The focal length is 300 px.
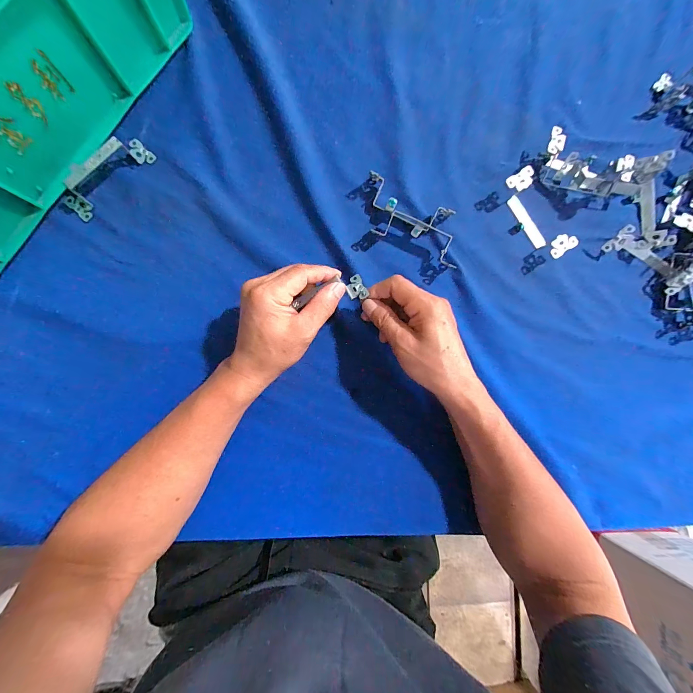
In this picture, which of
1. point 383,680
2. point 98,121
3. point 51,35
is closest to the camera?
point 383,680

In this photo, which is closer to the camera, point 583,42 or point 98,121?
point 98,121

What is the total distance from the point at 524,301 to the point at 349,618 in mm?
383

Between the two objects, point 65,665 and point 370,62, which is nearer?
point 65,665

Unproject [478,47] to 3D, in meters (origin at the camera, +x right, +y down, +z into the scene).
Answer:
(0.166, -0.374, 0.376)

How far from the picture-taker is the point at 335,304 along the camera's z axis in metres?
0.287

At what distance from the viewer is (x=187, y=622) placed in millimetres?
349

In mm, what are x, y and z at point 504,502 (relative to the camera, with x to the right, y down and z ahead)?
(156, 154, 297)

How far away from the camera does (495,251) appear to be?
0.363 m

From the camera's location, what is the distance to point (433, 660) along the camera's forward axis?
0.834 ft

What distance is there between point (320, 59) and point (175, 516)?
1.726 feet

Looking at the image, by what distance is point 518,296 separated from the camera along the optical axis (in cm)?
36.5

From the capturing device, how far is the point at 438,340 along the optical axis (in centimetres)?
27.1

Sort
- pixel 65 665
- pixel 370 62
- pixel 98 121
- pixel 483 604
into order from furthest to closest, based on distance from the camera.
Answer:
pixel 483 604, pixel 370 62, pixel 98 121, pixel 65 665

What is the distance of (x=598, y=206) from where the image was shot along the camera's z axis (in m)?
0.368

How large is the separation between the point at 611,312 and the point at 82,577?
23.16 inches

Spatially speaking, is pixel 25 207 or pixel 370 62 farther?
pixel 370 62

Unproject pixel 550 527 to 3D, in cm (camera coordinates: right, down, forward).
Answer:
(19.1, 16.9, 28.0)

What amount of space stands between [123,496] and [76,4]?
41.8 centimetres

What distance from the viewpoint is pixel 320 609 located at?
0.282 meters

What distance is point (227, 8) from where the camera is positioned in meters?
0.350

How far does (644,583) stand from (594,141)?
1050 millimetres

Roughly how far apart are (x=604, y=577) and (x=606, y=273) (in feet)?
1.066
